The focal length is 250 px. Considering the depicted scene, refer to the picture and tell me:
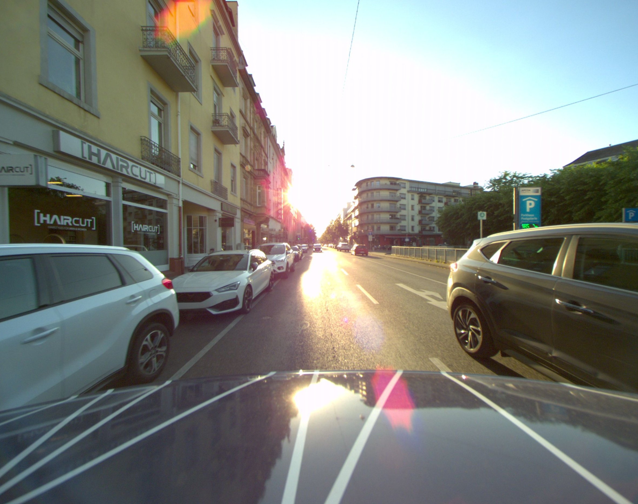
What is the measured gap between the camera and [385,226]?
62144 mm

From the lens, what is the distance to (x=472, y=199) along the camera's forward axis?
99.9ft

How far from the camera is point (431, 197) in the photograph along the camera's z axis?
226ft

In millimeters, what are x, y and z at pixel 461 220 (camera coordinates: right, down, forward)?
(17912, -3971, 31107)

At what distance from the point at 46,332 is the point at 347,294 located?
6852 millimetres

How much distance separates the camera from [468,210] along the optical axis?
31.0 metres

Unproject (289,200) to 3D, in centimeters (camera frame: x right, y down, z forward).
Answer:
(-660, -1129, 5418)

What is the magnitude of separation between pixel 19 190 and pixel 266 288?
5542 mm

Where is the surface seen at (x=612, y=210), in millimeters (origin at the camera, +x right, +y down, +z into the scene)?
(18315, -2589, 15452)

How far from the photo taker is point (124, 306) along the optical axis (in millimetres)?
2623

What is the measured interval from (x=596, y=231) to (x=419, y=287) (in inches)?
731

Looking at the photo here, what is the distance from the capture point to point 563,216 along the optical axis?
66.3 ft

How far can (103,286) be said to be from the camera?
250 centimetres

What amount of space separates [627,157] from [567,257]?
2168cm

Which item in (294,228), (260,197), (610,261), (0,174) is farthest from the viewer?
(294,228)

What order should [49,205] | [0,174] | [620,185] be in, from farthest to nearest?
[620,185] → [49,205] → [0,174]

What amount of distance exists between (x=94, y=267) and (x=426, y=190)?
74.2m

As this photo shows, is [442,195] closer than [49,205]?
No

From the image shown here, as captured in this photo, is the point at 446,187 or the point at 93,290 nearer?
the point at 93,290

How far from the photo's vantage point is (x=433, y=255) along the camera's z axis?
19316 mm

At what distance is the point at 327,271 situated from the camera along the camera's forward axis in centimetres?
1481

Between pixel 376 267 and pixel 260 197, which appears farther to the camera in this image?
pixel 260 197

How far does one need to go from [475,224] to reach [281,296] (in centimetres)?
2943
